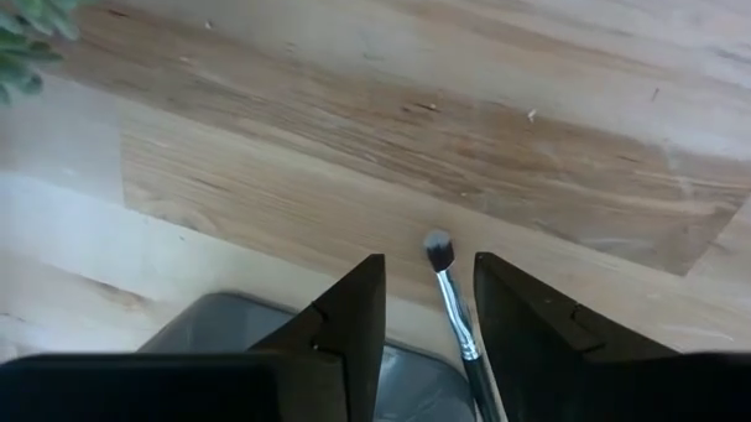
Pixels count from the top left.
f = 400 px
Please state the horizontal and vertical adjustment that aligns the gripper's axis with the grey tray at column 229, row 326. (Unit: m) A rough figure will do.
Correction is 0.07 metres to the left and 0.04 metres down.
sideways + vertical offset from gripper axis to the thin dark-handled brush at column 452, row 310
(Unit: m) A rough figure will do.
Jog 0.01 metres to the right and 0.03 metres down.
